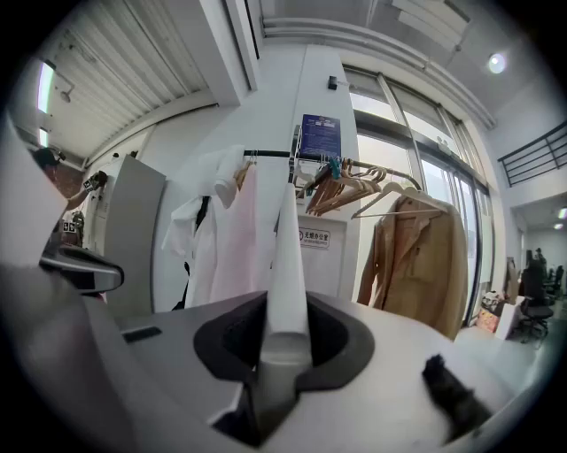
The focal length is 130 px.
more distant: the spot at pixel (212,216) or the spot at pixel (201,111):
spot at pixel (201,111)
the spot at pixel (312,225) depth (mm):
827
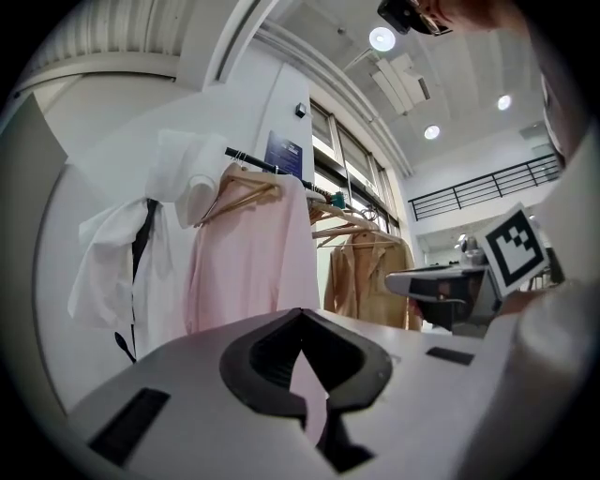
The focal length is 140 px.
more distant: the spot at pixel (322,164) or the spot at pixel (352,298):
spot at pixel (322,164)
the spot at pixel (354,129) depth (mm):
2787
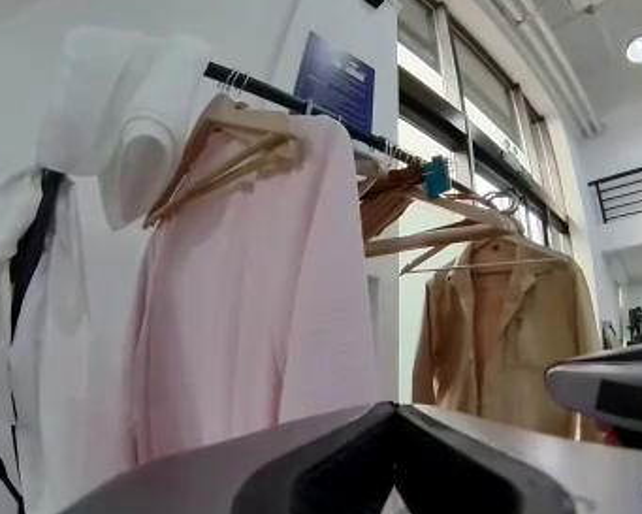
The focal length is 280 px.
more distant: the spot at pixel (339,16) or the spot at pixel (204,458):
spot at pixel (339,16)
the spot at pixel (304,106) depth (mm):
473
